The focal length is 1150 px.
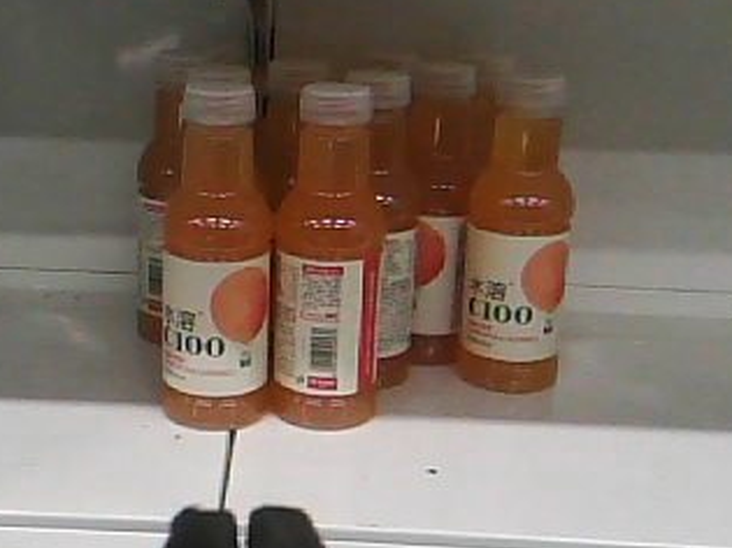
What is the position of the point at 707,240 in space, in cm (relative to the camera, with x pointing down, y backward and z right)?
(-2.4, -88.3, 24.8)

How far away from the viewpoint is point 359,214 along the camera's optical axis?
0.641 m

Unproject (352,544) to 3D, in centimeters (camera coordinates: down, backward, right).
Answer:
(13.3, -56.0, -0.7)

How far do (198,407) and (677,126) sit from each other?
16.56 inches

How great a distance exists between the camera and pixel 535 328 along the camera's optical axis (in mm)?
725

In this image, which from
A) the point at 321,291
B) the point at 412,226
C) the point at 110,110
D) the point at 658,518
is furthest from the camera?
the point at 110,110

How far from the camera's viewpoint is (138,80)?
83.1 centimetres

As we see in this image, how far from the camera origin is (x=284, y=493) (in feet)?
1.948

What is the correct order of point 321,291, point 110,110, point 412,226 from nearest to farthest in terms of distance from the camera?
point 321,291 → point 412,226 → point 110,110

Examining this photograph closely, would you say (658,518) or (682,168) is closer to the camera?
(658,518)

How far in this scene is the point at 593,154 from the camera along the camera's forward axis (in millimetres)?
867

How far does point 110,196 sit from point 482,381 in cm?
31.6

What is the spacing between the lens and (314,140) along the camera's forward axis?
0.633m

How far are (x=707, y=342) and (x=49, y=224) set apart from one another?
0.486 metres

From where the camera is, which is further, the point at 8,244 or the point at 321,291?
the point at 8,244

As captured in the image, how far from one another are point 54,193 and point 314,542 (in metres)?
0.784

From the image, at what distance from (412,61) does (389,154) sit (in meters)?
0.103

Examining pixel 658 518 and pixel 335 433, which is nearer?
pixel 658 518

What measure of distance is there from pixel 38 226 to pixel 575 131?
40.5 cm

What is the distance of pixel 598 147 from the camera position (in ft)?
2.837

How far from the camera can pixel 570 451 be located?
662mm

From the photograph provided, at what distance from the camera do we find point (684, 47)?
844mm

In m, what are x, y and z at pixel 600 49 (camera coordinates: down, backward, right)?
(-0.158, -0.844, 0.164)
